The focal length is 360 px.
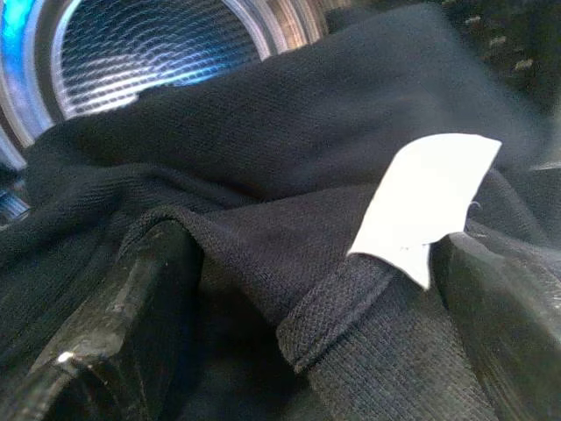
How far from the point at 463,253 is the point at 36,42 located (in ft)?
1.91

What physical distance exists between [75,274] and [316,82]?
0.08 metres

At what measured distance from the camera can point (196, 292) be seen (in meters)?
0.09

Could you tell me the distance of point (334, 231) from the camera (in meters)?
0.09

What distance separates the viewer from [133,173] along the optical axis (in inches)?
3.86

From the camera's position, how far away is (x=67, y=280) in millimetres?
92

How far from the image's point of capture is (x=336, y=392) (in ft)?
0.23

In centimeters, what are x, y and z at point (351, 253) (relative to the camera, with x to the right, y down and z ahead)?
(1.6, 1.0, 8.2)

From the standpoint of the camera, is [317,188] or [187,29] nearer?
[317,188]

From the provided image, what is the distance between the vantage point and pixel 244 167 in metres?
0.10

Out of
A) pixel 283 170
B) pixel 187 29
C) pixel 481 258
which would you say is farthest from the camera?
pixel 187 29

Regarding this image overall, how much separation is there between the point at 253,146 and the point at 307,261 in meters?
0.04

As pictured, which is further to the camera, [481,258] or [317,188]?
[317,188]

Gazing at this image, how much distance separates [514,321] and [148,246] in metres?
0.07

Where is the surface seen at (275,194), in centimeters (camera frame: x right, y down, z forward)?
(-0.2, -0.4, 10.4)

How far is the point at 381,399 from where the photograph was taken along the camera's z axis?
0.236 ft

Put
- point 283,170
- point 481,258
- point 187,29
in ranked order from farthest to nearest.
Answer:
1. point 187,29
2. point 283,170
3. point 481,258

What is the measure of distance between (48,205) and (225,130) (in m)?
0.05

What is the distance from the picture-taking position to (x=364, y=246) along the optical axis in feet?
0.28

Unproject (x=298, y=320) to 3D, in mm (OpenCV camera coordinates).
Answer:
(3, 23, 74)

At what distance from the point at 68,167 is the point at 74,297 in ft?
0.14

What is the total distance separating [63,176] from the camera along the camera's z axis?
0.11m

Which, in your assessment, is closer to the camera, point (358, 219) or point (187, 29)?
point (358, 219)
